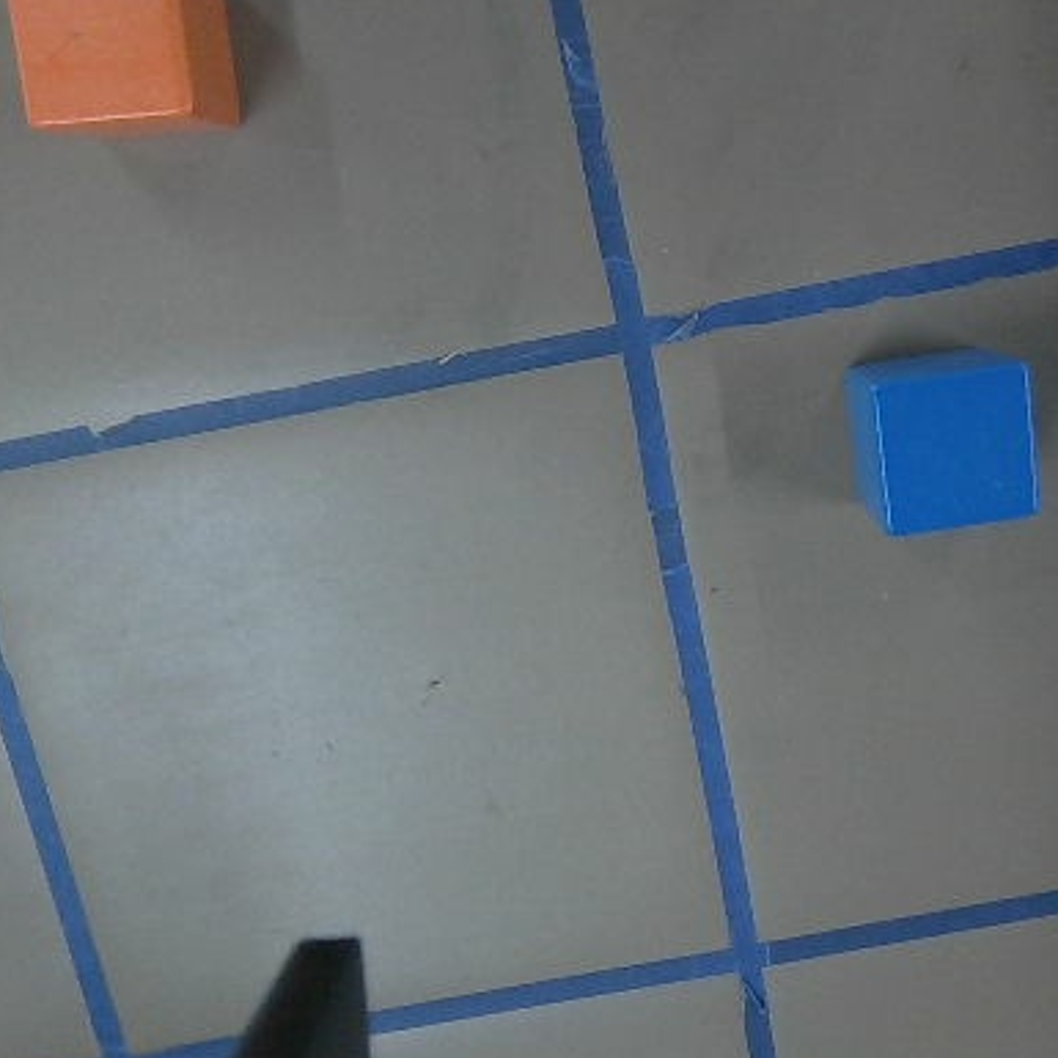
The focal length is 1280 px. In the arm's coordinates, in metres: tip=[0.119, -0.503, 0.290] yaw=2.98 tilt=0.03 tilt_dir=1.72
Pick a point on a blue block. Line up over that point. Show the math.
Blue block: at (949, 441)
Where the gripper would land: (680, 549)
Error right in the image ~ 0.081 m
Error up in the image ~ 0.040 m
Image right, in the arm's axes = (cos(yaw), sin(yaw)) = (cos(2.98), sin(2.98)) = (-0.987, 0.161)
Image up, in the arm's axes = (-sin(yaw), cos(yaw)) = (-0.161, -0.987)
Move = error right * image right + error up * image up = 0.081 * (-0.987, 0.161) + 0.040 * (-0.161, -0.987) = (-0.086, -0.026) m
Goal = tip + move = (0.119, -0.503) + (-0.086, -0.026) = (0.033, -0.529) m
Length of the move = sqrt((-0.086)**2 + (-0.026)**2) = 0.090 m
Lined up before moving (within 0.02 m)? 0.090 >= 0.02, so no
